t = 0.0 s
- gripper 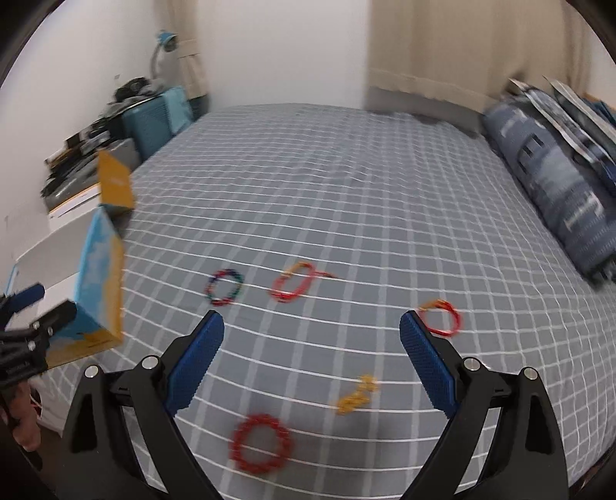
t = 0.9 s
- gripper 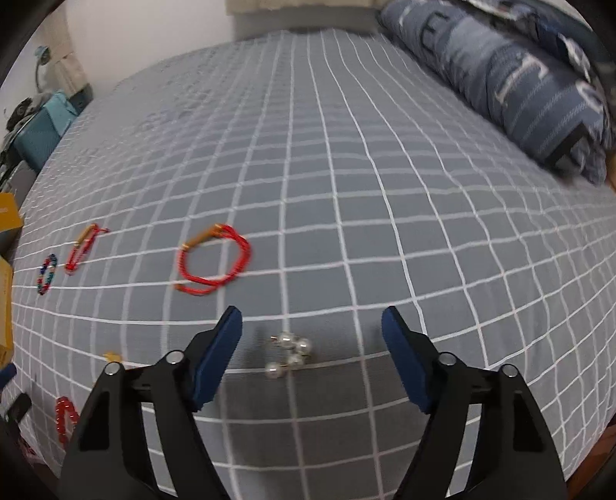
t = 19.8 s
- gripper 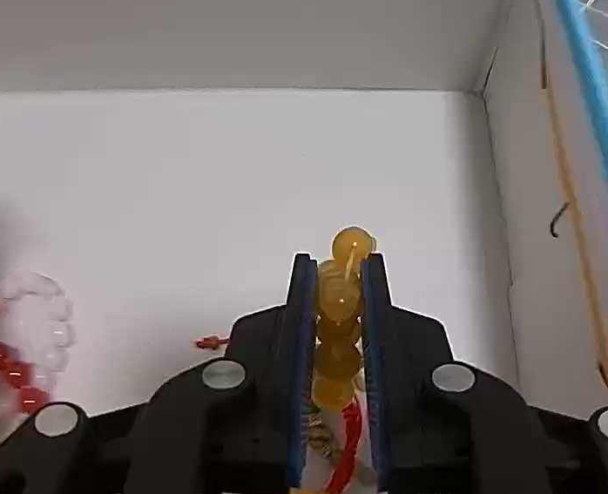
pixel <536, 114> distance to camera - 19.5 centimetres.
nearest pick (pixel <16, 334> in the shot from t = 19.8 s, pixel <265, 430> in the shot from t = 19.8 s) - Pixel <265, 430> in the shot from t = 19.8 s.
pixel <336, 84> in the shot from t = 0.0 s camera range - 90.5 centimetres.
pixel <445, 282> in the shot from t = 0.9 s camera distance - 17.4 centimetres.
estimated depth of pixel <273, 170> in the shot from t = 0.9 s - 25.5 centimetres.
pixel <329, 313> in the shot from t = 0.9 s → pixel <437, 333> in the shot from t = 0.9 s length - 8.4 centimetres.
